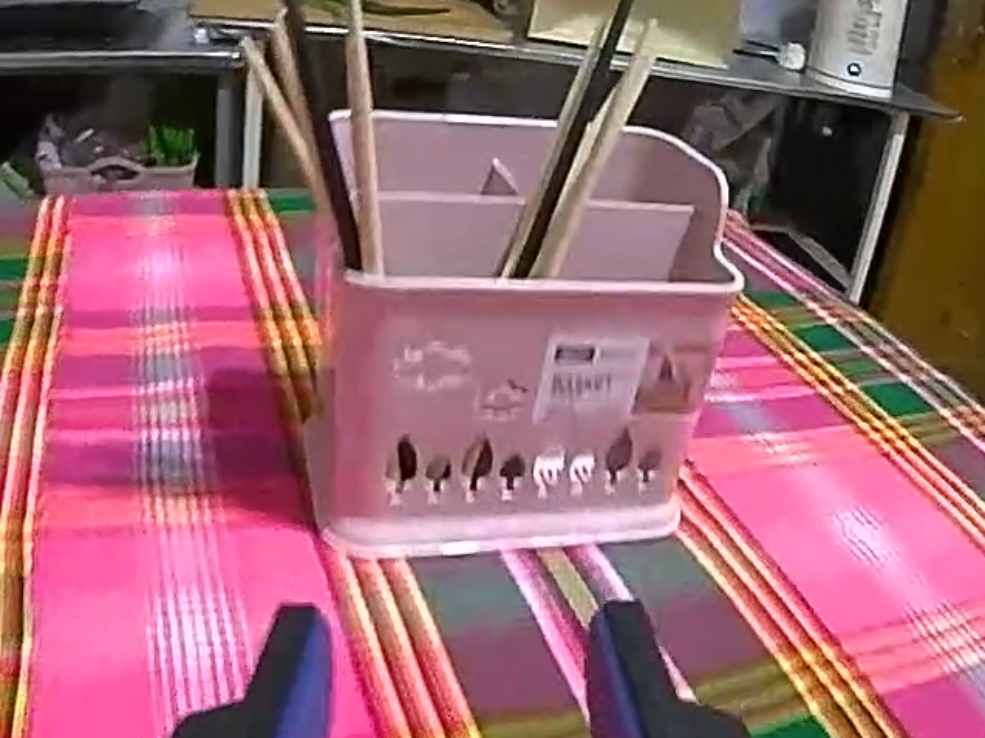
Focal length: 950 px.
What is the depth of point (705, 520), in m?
0.386
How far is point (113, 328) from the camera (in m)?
0.468
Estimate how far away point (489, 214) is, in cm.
34.0
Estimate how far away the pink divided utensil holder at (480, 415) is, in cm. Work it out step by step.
Real span ≈ 14.0 cm
Edges: (324, 331), (718, 350)
Apparent span = √((718 − 324)² + (350 − 331)²) = 394 px
Depth = focal length × real span / apparent span = 950 × 14.0 / 394 = 33.8 cm
